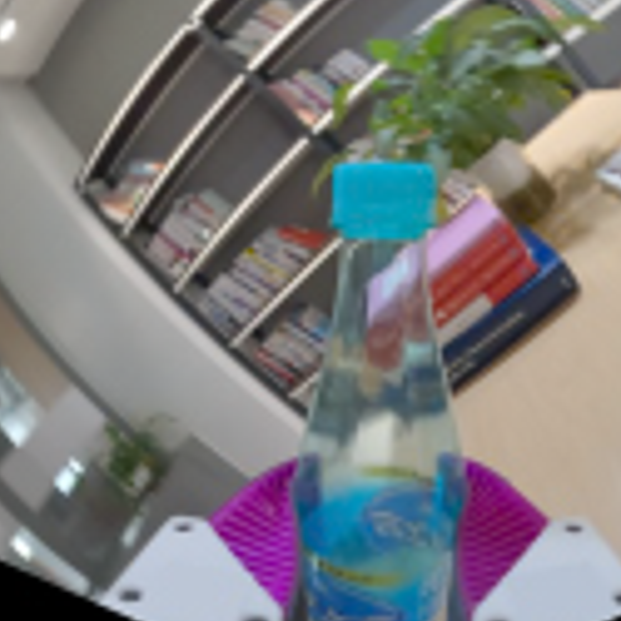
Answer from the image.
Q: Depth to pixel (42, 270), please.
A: Somewhere near 222.3 cm.
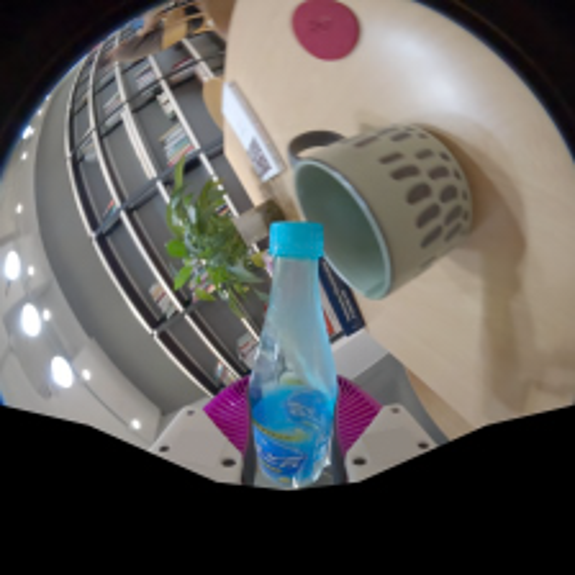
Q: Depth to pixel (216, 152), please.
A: Somewhere near 170.0 cm.
